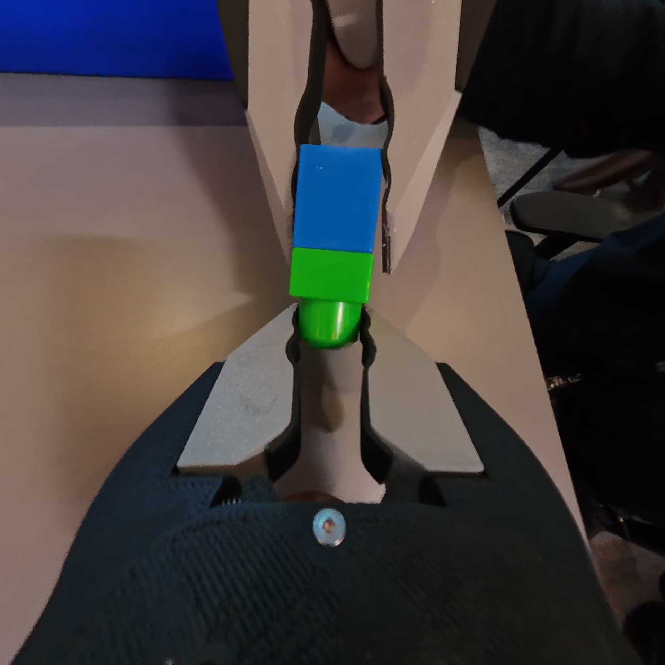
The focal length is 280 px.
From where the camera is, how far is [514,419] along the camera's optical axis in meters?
0.182

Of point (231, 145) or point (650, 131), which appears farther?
point (650, 131)

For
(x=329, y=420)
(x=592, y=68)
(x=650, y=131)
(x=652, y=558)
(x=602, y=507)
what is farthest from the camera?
(x=652, y=558)

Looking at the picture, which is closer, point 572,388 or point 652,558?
point 572,388

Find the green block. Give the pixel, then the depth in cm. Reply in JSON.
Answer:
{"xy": [331, 275], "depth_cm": 10.6}

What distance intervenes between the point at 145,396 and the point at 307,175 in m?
0.131

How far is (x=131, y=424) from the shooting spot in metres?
0.137

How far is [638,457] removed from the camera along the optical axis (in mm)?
273

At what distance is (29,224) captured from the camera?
155mm

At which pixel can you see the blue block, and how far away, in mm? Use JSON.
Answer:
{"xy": [336, 197], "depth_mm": 103}

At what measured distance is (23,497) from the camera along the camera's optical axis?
0.120 meters

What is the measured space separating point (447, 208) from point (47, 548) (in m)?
0.307

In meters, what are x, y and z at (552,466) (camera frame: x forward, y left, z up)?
(0.177, -0.140, -0.085)

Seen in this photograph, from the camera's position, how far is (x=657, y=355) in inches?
10.00

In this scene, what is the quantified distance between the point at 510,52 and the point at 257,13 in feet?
0.722

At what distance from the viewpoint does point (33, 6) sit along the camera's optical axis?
154mm

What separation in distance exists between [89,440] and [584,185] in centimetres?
195.1

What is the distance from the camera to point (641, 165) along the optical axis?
3.957 ft

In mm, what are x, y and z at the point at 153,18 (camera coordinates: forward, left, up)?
(171, 109, 192)
